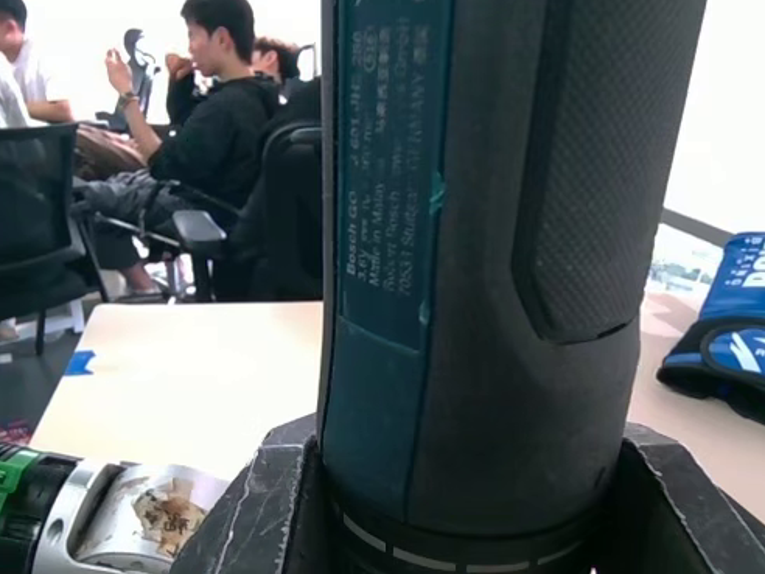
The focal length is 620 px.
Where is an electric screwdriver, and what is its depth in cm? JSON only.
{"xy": [501, 125], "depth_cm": 5.4}
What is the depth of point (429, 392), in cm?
6.1
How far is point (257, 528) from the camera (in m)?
0.063
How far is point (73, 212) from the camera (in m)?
1.477
